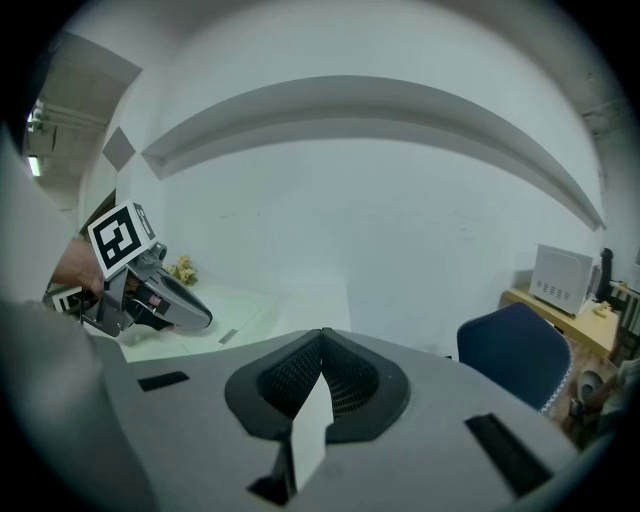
### depth from camera for point 434,342
Roughly 23.1 inches

### Depth to point 338,162, please.
Roughly 19.8 inches

### Can you tell how far point 439,202 is from the camera?
Roughly 19.0 inches

### Work out how far point 440,304 is from the camera's viewpoint.
Roughly 21.7 inches

